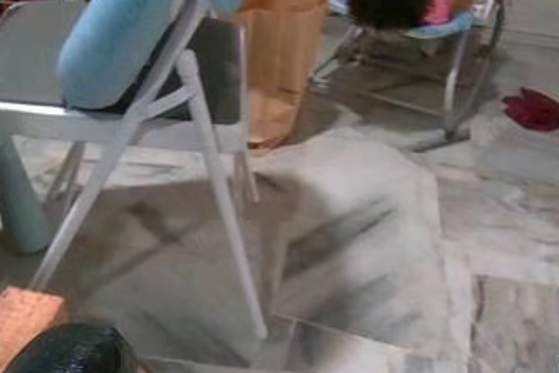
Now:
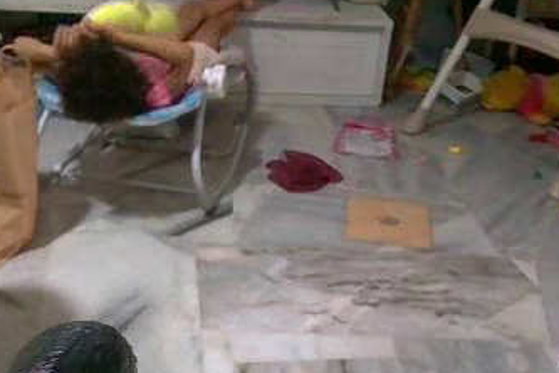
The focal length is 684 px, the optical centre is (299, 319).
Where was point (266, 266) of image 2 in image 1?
[501, 193]
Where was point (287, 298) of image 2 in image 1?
[522, 225]
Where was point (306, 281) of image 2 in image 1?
[540, 213]
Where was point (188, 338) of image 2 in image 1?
[431, 245]
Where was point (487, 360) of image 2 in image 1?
out of view
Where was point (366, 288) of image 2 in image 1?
out of view
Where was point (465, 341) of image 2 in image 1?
out of view
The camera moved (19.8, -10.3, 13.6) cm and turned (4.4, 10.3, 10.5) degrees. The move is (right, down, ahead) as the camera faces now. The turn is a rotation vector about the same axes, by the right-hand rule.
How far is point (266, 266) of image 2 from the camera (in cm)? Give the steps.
In image 1: (501, 193)
Lens distortion: small
Without the rotation = (501, 193) rotated by (-4.4, -10.3, -10.5) degrees = (352, 228)
Disparity in x = 352 - 266 = 86 px
Pixels from centre = 352 - 299 = 53 px
Depth = (focal length · move right - pixels from centre · move ahead) / disparity = (684 · 19.8 - 53 · 13.6) / 86 = (13543.2 - 720.8) / 86 = 12822.4 / 86 = 149.1 cm
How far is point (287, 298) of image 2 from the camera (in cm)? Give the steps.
In image 1: (522, 225)
Lens distortion: small
Without the rotation = (522, 225) rotated by (-4.4, -10.3, -10.5) degrees = (376, 254)
Disparity in x = 376 - 287 = 89 px
Pixels from centre = 376 - 299 = 77 px
Depth = (focal length · move right - pixels from centre · move ahead) / disparity = (684 · 19.8 - 77 · 13.6) / 89 = (13543.2 - 1047.2) / 89 = 12496 / 89 = 140.4 cm
